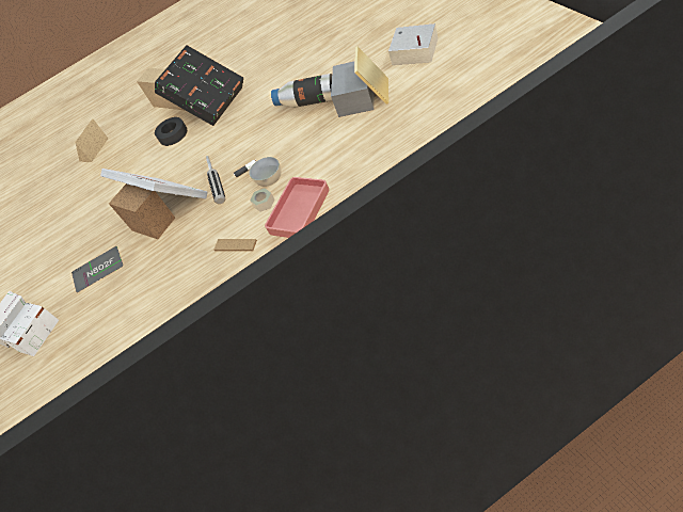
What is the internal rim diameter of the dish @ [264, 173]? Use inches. 2.0 in
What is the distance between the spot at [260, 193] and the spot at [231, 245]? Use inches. 4.0 in
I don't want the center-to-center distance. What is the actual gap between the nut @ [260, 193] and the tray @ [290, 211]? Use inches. 0.7 in
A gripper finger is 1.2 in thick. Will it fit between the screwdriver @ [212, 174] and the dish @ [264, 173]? Yes
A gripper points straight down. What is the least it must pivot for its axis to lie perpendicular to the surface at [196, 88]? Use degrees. 34°
